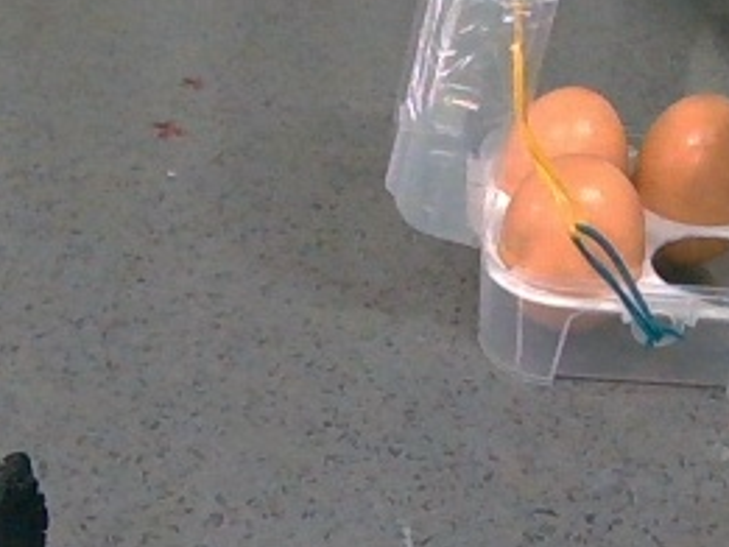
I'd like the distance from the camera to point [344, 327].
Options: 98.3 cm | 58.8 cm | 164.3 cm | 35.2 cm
35.2 cm
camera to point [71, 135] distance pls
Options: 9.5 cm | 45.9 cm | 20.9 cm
45.9 cm
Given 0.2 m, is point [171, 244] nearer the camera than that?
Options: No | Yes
No
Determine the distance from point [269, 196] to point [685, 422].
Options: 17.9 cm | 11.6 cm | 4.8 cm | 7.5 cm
17.9 cm
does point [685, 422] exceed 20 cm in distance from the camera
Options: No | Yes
Yes
